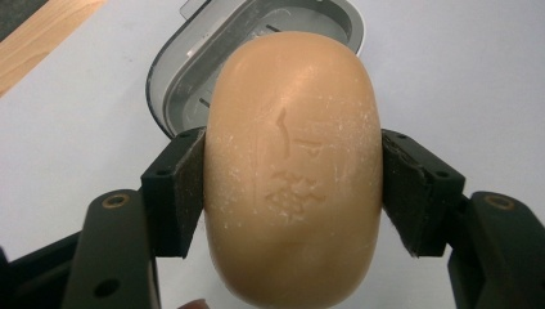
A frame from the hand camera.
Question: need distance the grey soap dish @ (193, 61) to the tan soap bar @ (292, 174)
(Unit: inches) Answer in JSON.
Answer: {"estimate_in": 4.4}

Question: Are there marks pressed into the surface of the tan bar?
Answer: Yes, the tan bar has shallow marks pressed into its surface.

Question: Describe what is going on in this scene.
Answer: A dark two-fingered gripper is holding a rounded tan bar of soap above a white surface. A grey dish with a clear rim sits behind it, and a bit of wood shows in the top left corner.

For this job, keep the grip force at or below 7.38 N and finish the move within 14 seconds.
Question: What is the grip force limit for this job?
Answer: The grip force limit is 7.38 N.

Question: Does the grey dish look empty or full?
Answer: Empty

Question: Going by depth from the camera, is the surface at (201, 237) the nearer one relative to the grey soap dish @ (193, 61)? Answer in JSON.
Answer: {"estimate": false}

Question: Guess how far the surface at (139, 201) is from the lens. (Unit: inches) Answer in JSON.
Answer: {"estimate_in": 2.9}

